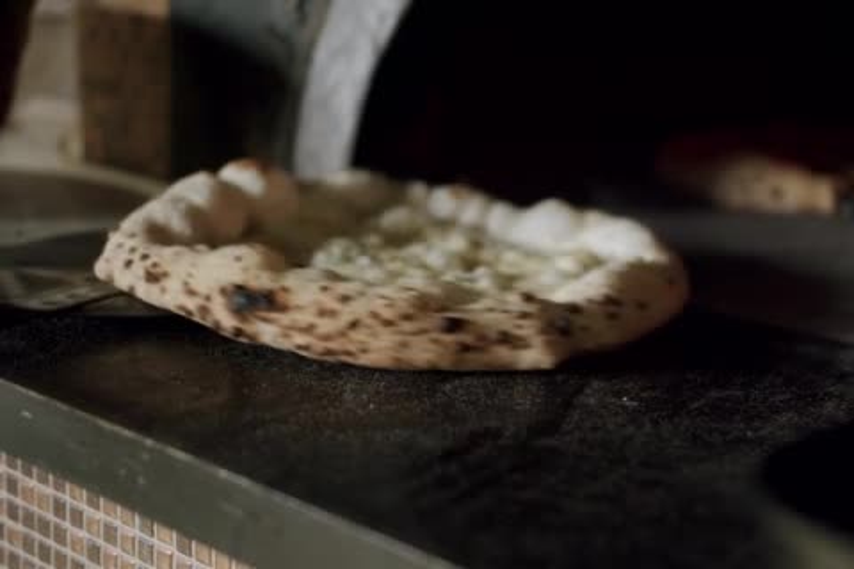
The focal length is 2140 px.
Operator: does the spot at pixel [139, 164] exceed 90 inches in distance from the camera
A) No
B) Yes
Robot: A
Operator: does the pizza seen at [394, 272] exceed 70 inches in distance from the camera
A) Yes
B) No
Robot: B
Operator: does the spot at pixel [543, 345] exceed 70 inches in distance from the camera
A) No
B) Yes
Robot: A
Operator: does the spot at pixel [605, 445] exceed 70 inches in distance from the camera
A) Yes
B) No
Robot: B
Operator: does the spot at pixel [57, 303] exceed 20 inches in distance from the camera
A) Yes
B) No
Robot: A
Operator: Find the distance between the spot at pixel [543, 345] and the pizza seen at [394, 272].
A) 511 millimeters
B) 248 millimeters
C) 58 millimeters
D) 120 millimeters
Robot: D
